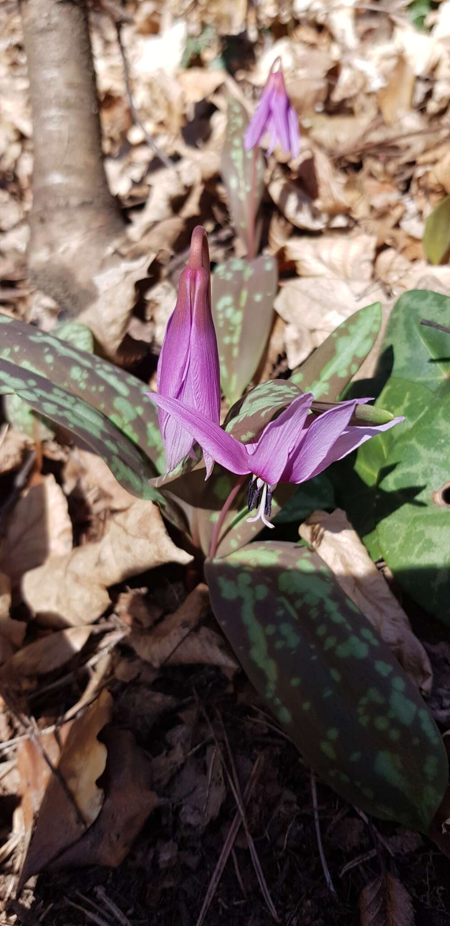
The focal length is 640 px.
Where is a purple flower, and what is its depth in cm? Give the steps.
Position in the image: (278, 445)
Edges: (200, 445), (402, 420)
Span in pixels = √((402 − 200)² + (445 − 420)²) = 204 px
True span ≈ 3.9 cm
Depth = focal length × true span ÷ span in pixels = 640 × 3.9 ÷ 204 = 12.2 cm
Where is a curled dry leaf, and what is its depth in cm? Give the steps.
Position in the image: (74, 791)
Edges: (22, 885), (107, 692)
Span in pixels = √((107 − 22)² + (885 − 692)²) = 211 px
True span ≈ 5.1 cm
Depth = focal length × true span ÷ span in pixels = 640 × 5.1 ÷ 211 = 15.5 cm
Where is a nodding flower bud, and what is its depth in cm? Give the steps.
Position in the image: (189, 355)
Edges: (174, 468), (200, 225)
Span in pixels = √((200 − 174)² + (468 − 225)²) = 244 px
True span ≈ 5.1 cm
Depth = focal length × true span ÷ span in pixels = 640 × 5.1 ÷ 244 = 13.4 cm
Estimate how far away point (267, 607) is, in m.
0.155
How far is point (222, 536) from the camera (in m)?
0.178
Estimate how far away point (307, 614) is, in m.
0.153
